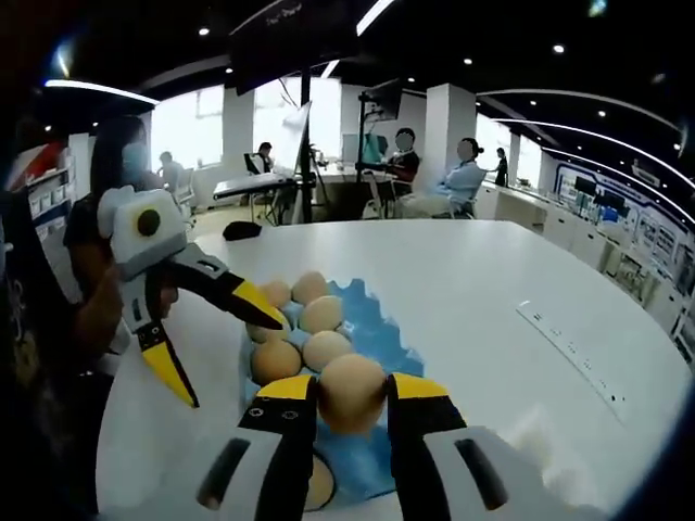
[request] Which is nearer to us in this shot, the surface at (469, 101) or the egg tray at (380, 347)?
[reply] egg tray at (380, 347)
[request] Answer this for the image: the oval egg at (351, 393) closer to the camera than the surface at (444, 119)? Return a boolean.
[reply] true
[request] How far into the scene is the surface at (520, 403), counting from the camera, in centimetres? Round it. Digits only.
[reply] 16
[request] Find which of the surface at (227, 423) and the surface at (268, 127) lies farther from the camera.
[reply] surface at (268, 127)
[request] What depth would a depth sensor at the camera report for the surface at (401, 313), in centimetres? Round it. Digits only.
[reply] 29
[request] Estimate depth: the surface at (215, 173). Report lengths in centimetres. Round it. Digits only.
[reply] 361
